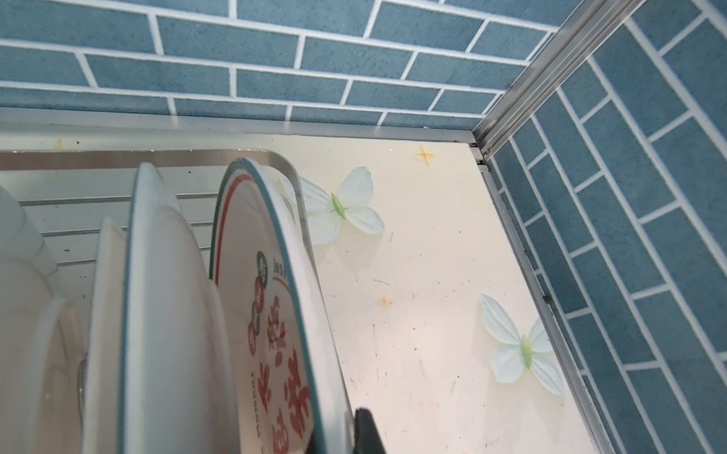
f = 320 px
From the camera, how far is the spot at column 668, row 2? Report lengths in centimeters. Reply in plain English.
Somewhere near 33.0 cm.
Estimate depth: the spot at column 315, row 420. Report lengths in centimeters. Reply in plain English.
Looks like 6.3 cm.
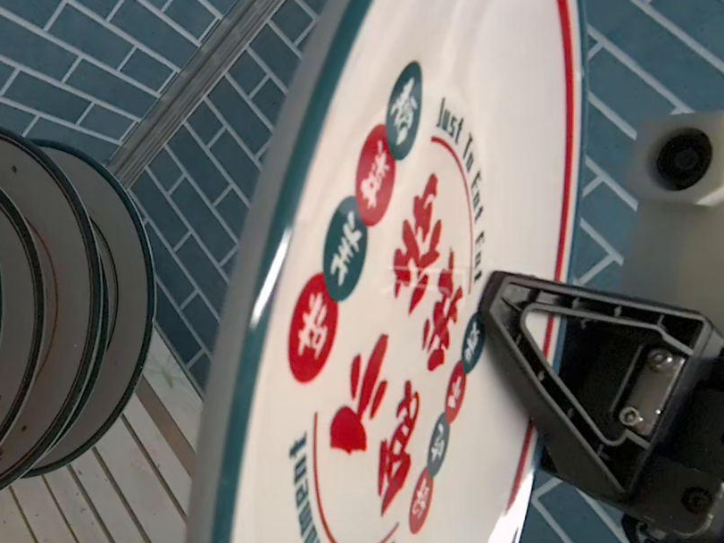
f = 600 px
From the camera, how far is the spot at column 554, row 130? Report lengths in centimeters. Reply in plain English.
Somewhere near 21.3 cm.
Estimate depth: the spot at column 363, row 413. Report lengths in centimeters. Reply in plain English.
Looks like 12.4 cm.
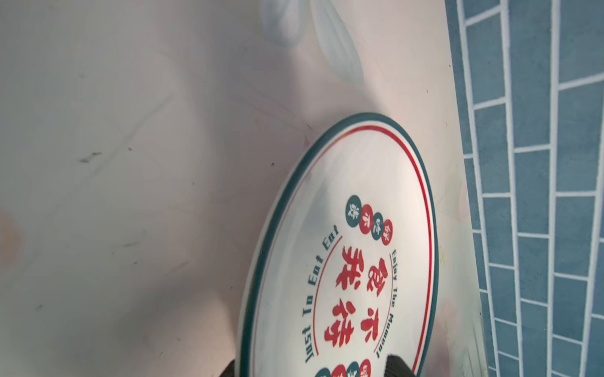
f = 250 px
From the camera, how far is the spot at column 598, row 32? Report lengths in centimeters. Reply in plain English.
Somewhere near 25.0 cm.
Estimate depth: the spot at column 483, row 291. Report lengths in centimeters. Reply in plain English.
Looks like 43.4 cm.
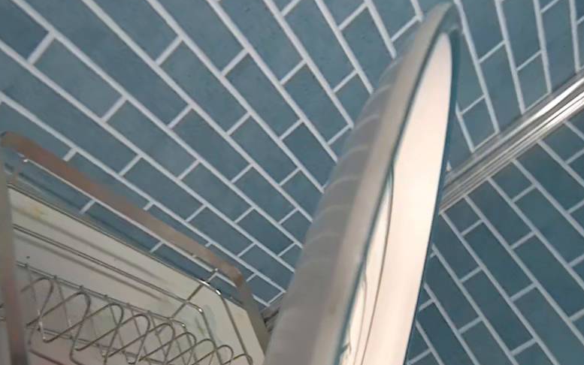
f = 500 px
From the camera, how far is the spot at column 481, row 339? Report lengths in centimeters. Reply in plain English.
Somewhere near 73.6 cm.
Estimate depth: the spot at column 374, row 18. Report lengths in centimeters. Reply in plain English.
Looks like 62.3 cm.
